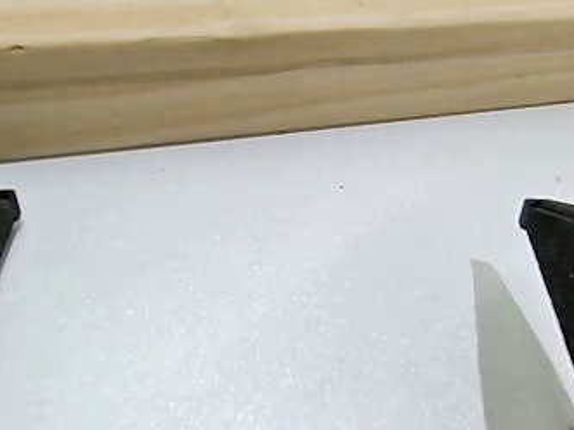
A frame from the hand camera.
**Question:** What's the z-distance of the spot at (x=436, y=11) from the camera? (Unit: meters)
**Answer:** It's roughly 0.108 meters from the lens.

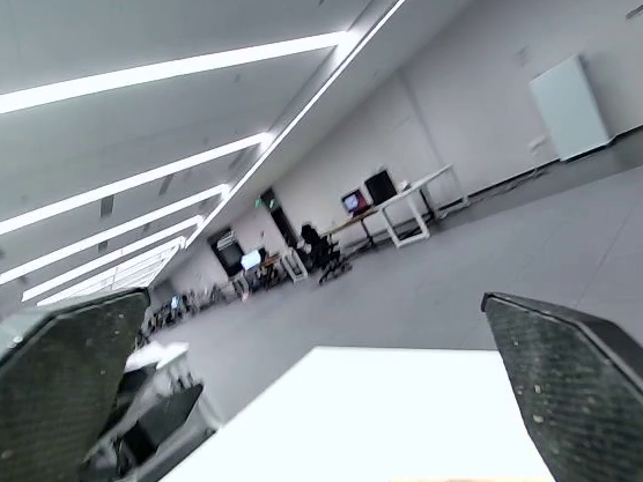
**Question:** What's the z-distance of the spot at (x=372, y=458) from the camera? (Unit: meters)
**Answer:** It's roughly 0.393 meters from the lens.

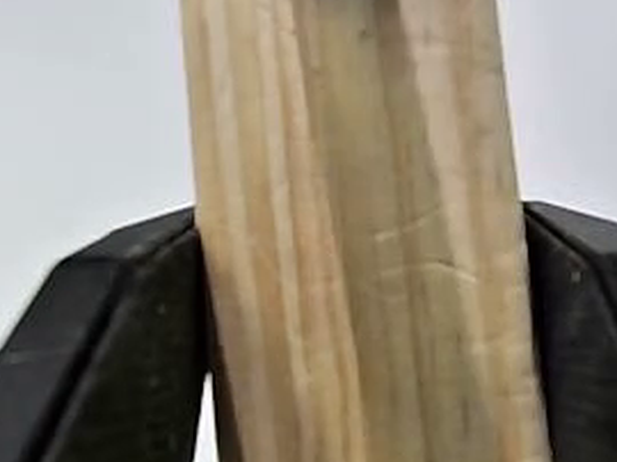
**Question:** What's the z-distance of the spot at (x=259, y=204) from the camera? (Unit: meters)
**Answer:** It's roughly 0.088 meters from the lens.

